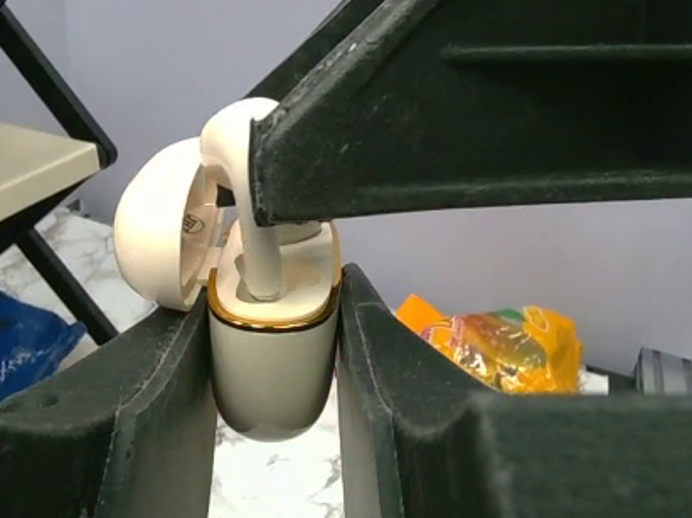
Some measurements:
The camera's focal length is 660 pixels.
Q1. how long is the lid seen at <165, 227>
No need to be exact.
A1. 3 cm

